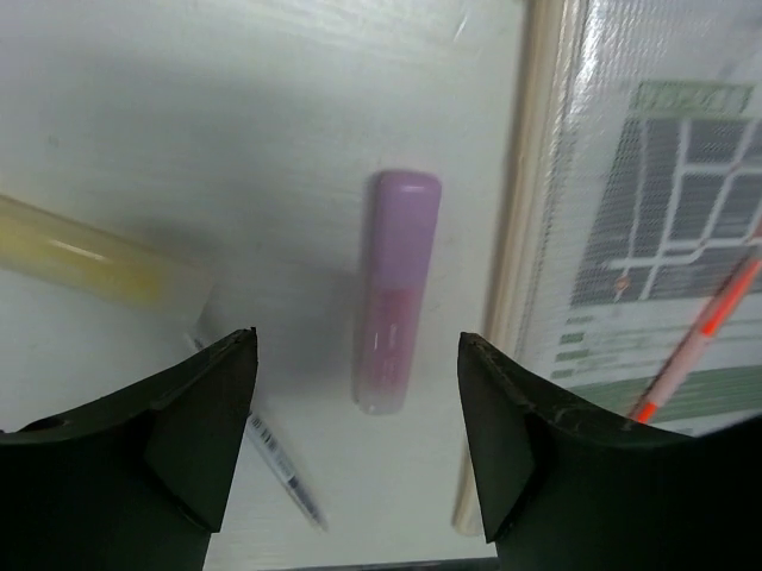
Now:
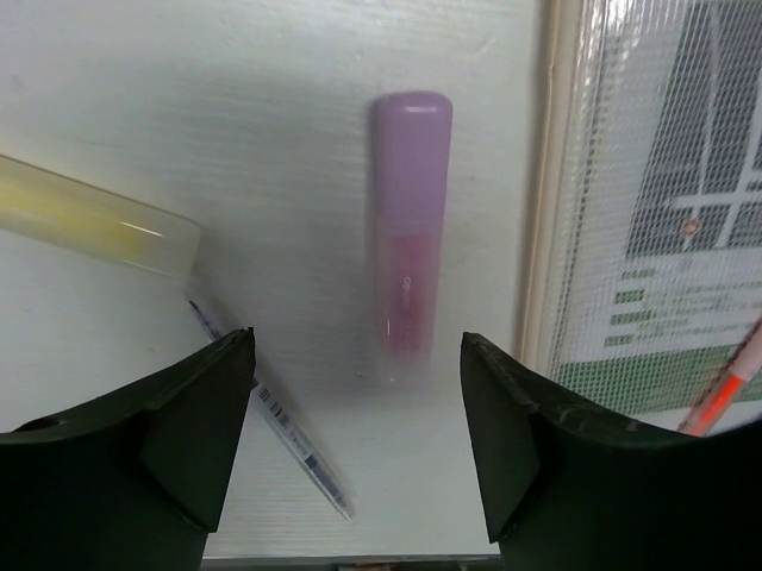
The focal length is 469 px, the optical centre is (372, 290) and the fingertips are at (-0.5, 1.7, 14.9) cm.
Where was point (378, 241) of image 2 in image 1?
[370, 293]
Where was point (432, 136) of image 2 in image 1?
[423, 212]
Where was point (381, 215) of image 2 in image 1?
[375, 272]
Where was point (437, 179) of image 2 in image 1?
[425, 245]
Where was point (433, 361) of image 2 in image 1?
[409, 391]
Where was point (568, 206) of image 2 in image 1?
[529, 267]
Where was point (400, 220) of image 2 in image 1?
[391, 277]
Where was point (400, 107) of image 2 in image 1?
[398, 186]
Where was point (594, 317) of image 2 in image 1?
[544, 354]
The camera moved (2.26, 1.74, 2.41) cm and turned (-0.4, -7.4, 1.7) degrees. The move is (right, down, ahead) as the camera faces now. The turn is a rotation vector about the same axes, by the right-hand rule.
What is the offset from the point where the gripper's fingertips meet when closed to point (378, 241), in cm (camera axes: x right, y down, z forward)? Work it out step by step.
Same point in image 1: (370, 293)
Lens distortion: small
With the camera's turn undone = (370, 293) rotated by (0.4, 7.4, -1.7) degrees = (431, 289)
Shift in x = 431 − 378 = 53 px
Pixels from centre = 431 − 372 = 59 px
Depth = (focal length × move right − pixels from centre × move ahead) ÷ shift = (469 × 2.26 − 59 × 2.41) ÷ 53 = (1059.94 − 142.19) ÷ 53 = 917.75 ÷ 53 = 17.3 cm
Right of the camera = (x − centre x) × depth ÷ focal length = (378 − 372) × 17.3 ÷ 469 = 0.2 cm
Down from the camera = (y − centre y) × depth ÷ focal length = (241 − 290) × 17.3 ÷ 469 = -1.8 cm
Offset = (right, down, depth) − fingertips = (0.2, -1.8, 17.3) − (-0.5, 1.7, 14.9) = (0.7, -3.5, 2.4) cm
Would closing now pinch that exact spot? no
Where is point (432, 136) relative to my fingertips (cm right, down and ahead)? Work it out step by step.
Same point in image 1: (423, 212)
Lens distortion: small
With the camera's turn undone = (423, 212) rotated by (0.4, 7.4, -1.7) degrees = (483, 204)
Shift in y = 204 − 136 = 68 px
Pixels from centre = 204 − 290 = -86 px
Depth = (focal length × move down − pixels from centre × move ahead) ÷ shift = (469 × 1.74 − (-86) × 2.41) ÷ 68 = (816.06 − (-207.26)) ÷ 68 = 1023.32 ÷ 68 = 15.0 cm
Right of the camera = (x − centre x) × depth ÷ focal length = (432 − 372) × 15.0 ÷ 469 = 1.9 cm
Down from the camera = (y − centre y) × depth ÷ focal length = (136 − 290) × 15.0 ÷ 469 = -4.9 cm
Offset = (right, down, depth) − fingertips = (1.9, -4.9, 15.0) − (-0.5, 1.7, 14.9) = (2.4, -6.6, 0.1) cm
Would closing now pinch that exact spot? no
